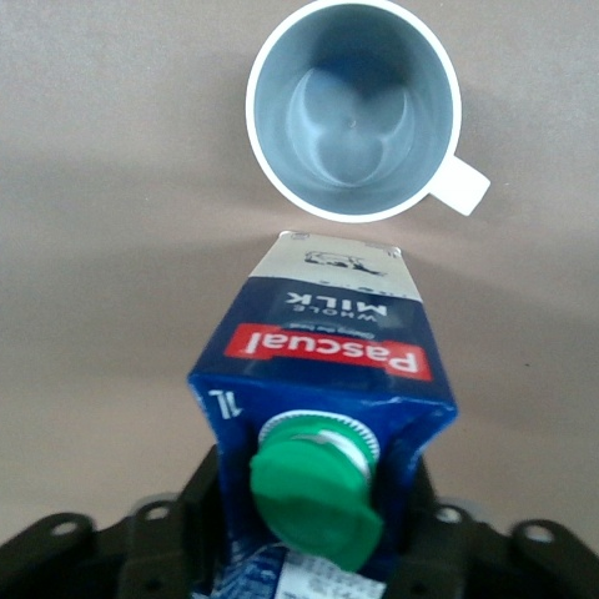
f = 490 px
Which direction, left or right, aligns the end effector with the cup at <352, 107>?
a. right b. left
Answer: a
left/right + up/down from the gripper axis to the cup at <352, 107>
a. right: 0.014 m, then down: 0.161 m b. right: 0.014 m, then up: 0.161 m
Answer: b
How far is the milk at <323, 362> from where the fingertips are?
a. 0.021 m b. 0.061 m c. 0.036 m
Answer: b
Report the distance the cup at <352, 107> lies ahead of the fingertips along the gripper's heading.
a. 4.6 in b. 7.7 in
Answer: a
